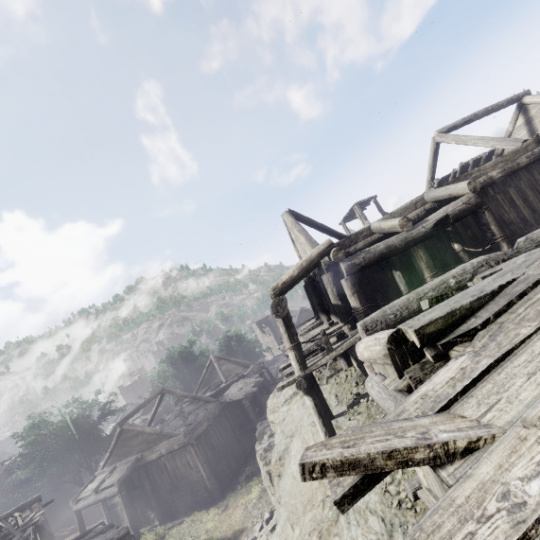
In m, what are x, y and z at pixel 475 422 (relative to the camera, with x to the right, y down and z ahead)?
(1.38, 1.03, 1.99)

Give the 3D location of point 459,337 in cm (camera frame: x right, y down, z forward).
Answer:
(189, 68, 296)

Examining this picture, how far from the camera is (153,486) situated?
872 inches

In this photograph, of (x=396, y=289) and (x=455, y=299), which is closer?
(x=455, y=299)

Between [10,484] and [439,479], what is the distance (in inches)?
1673

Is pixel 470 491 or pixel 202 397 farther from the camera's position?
pixel 202 397

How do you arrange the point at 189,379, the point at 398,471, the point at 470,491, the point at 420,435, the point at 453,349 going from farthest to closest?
the point at 189,379, the point at 398,471, the point at 453,349, the point at 420,435, the point at 470,491

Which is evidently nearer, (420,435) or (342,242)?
(420,435)

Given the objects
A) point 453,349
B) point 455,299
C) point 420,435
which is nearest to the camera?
point 420,435

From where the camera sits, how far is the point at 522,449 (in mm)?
1583

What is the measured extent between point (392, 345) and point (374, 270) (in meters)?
8.19

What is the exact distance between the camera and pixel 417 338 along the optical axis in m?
3.08

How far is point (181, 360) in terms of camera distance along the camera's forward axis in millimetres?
45295

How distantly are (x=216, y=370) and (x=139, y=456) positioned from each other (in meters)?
14.1

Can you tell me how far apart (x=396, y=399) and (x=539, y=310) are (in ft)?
4.80

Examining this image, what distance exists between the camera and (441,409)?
2.29 m

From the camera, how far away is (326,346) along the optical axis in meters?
8.86

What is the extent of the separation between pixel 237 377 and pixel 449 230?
80.8ft

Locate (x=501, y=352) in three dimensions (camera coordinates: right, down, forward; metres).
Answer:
(1.85, 0.66, 2.35)

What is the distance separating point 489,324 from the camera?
2860 millimetres

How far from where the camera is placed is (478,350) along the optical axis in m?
2.61

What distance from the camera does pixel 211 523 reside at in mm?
17487

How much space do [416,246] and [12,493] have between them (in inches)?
1667
